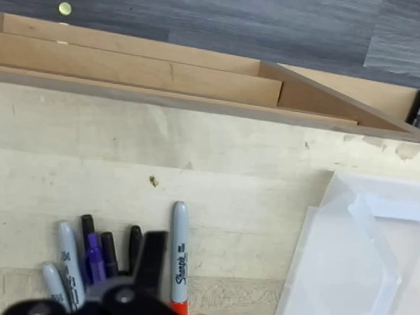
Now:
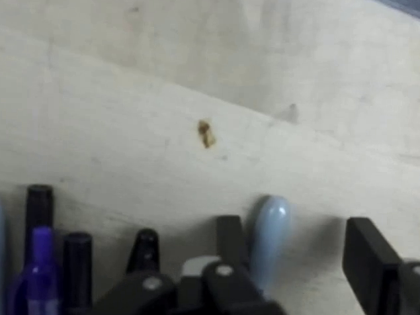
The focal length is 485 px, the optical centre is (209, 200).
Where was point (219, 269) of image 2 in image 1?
on the gripper
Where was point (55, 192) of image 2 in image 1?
[93, 216]
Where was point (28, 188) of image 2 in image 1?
[81, 217]
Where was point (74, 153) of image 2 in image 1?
[98, 199]
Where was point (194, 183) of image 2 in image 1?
[152, 202]
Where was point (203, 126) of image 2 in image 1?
[151, 178]
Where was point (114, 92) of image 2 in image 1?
[111, 172]
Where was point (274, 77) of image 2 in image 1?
[178, 152]
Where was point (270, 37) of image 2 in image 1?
[173, 137]
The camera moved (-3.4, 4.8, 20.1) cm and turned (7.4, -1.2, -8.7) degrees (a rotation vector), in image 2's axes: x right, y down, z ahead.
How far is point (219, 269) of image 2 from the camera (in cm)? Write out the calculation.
In image 1: it moves with the camera, so can't triangulate
Depth: about 12.6 cm
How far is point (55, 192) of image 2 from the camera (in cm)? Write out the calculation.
In image 1: (93, 216)
Lens distortion: small
Corrected for the turn = (93, 216) rotated by (-7.4, 1.2, 8.7) degrees = (97, 262)
Disparity in y = 262 - 192 = 70 px
Pixels from centre = 262 - 200 = 62 px
Depth = (focal length * move down - pixels from centre * move ahead) / disparity = (485 * 4.8 - 62 * 20.1) / 70 = (2328 - 1246.2) / 70 = 1081.8 / 70 = 15.5 cm
